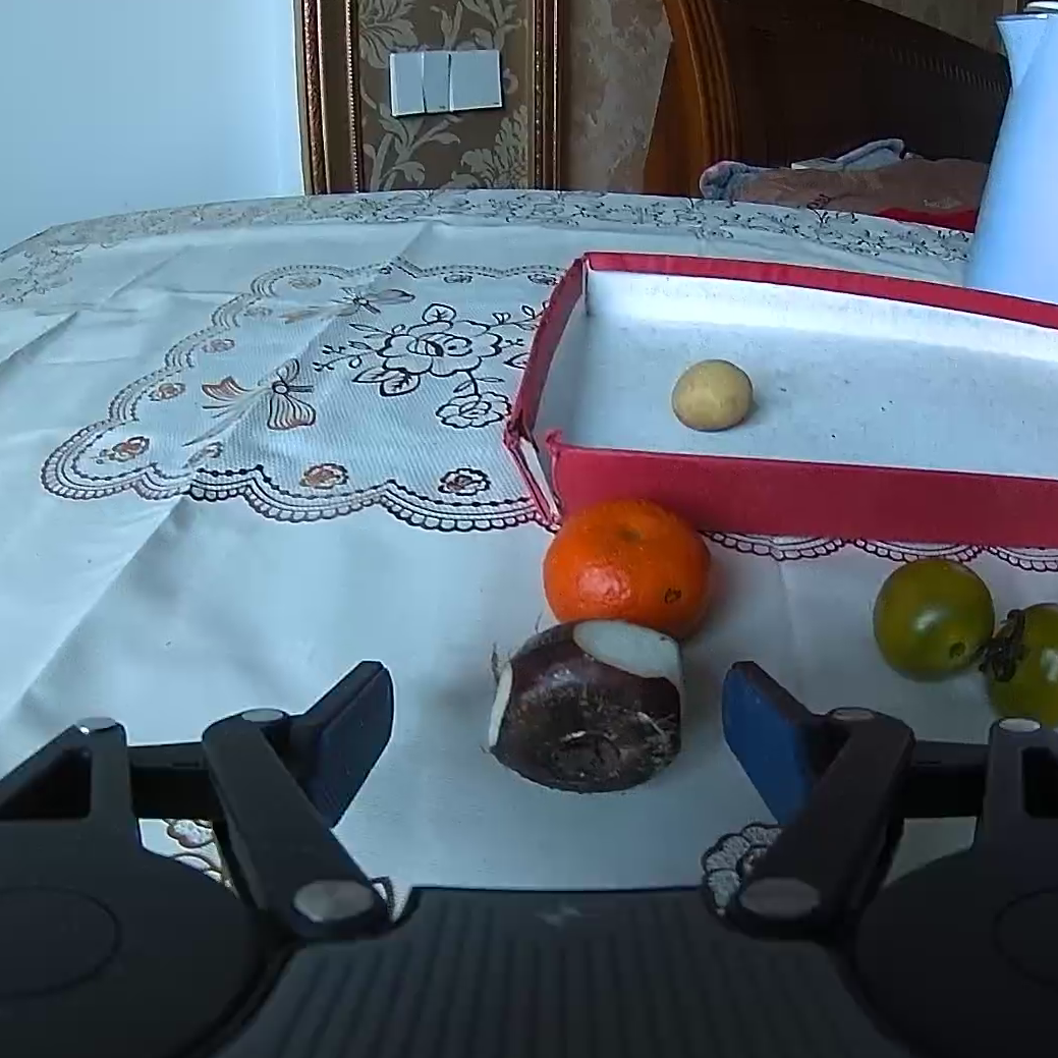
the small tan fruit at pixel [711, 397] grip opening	0.03 metres
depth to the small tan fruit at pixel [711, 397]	0.29 metres
